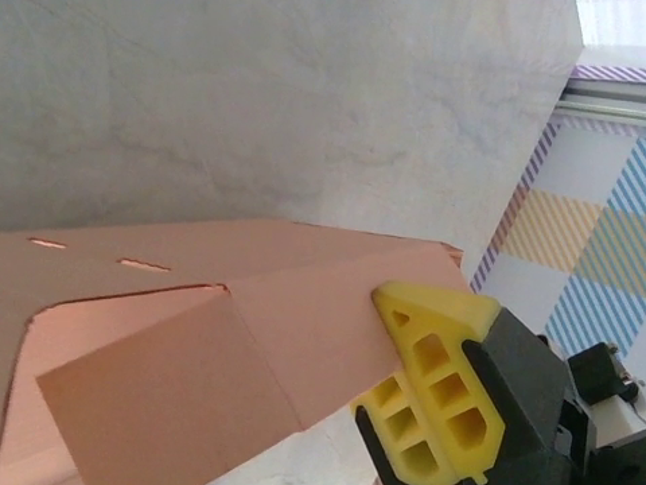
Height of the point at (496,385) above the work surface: 18 cm
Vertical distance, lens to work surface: 22 cm
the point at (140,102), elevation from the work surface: 0 cm
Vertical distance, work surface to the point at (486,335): 18 cm
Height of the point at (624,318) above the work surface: 14 cm
